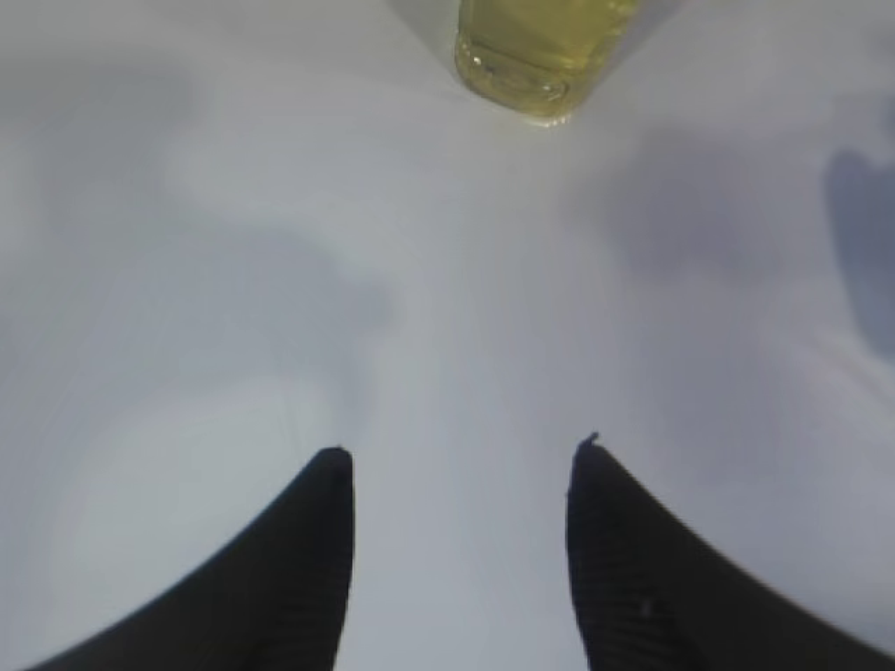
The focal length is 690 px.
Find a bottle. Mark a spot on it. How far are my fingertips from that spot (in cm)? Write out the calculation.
Where the fingertips would meet: at (460, 494), depth ~ 12.0 cm
Bottle: at (529, 55), depth ~ 27.6 cm
Ahead = object depth - fingertip depth = 27.6 - 12.0 = 15.6 cm
Right of the fingertips ~ 3.0 cm
Down from the fingertips ~ -13.5 cm
Distance = sqrt(ahead**2 + right**2 + down**2) = sqrt(15.6**2 + 3.0**2 + (-13.5)**2) = 20.8 cm
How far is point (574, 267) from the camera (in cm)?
30.2
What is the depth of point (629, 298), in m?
0.302
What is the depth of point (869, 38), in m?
0.315
